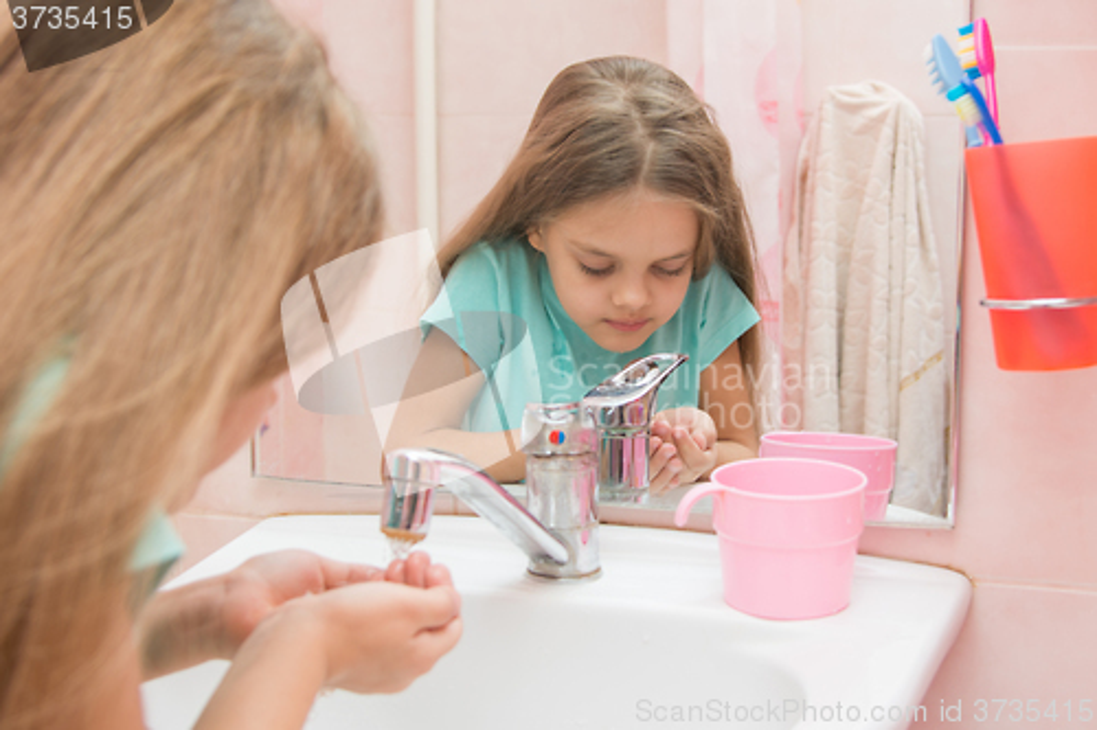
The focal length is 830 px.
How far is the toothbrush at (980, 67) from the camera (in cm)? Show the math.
Opposite edges: (982, 17), (996, 123)
Real span across the view ≈ 7.2 cm
Apparent span = √((996 - 982)² + (123 - 17)²) = 107 px
Distance from the camera = focal length · real span / apparent span = 830 · 7.2 / 107 = 55.9 cm
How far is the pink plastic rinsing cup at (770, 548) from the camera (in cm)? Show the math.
Opposite edges: (674, 521), (863, 521)
Real span across the view ≈ 12.6 cm
Apparent span = 863 - 674 = 189 px
Distance from the camera = focal length · real span / apparent span = 830 · 12.6 / 189 = 55.3 cm
